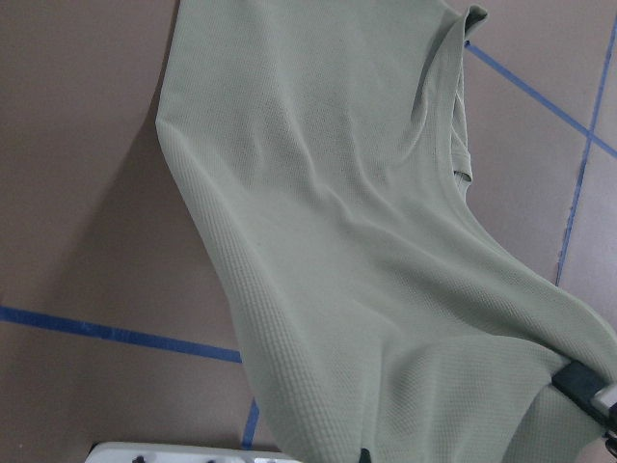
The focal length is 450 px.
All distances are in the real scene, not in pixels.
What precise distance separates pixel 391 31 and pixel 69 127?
32.2 cm

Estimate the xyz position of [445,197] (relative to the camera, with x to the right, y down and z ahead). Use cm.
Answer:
(14.9, -4.0, 48.7)

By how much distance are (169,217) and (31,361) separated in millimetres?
145

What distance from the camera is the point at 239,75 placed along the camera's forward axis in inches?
15.40

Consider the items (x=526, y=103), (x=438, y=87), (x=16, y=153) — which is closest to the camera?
(x=16, y=153)

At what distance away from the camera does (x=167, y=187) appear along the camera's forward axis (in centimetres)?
36.8

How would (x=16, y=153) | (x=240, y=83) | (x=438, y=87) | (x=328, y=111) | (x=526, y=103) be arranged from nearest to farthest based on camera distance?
(x=16, y=153) → (x=240, y=83) → (x=328, y=111) → (x=438, y=87) → (x=526, y=103)

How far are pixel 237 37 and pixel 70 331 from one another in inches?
10.89

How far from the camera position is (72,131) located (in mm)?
336

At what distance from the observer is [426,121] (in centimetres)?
48.6

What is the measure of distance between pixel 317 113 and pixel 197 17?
0.132m

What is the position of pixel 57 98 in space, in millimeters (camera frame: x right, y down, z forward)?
(-186, -100, 330)

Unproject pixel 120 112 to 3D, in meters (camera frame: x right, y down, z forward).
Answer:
(-0.147, -0.095, 0.350)

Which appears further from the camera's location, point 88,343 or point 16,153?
point 88,343

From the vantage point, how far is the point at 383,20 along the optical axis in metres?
0.460

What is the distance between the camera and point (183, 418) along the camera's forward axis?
0.382 metres

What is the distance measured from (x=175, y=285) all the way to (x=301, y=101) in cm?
20.2

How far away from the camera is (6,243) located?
0.319 metres

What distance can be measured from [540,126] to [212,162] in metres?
0.448

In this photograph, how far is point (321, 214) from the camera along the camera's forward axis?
1.379 ft

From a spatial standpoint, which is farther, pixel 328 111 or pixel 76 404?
pixel 328 111

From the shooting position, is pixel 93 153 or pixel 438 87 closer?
pixel 93 153

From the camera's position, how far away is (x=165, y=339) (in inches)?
14.62
